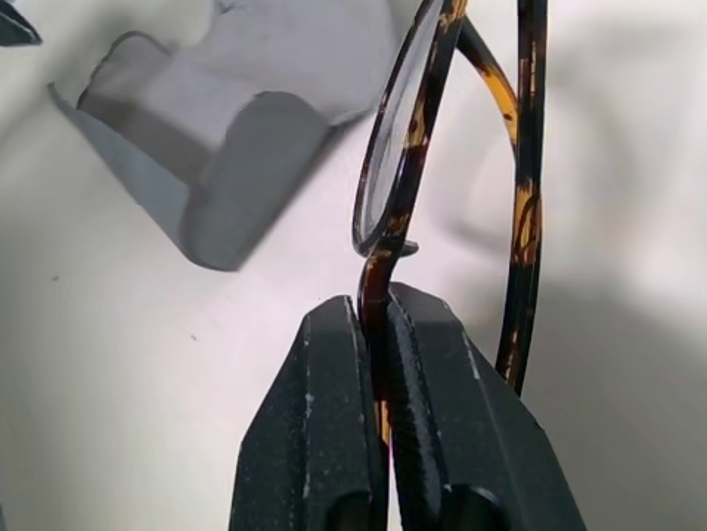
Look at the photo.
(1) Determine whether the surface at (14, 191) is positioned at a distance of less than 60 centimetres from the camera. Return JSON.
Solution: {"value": true}
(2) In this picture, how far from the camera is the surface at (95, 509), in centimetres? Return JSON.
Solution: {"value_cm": 16.2}
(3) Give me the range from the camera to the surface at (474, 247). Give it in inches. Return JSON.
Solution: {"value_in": 5.3}
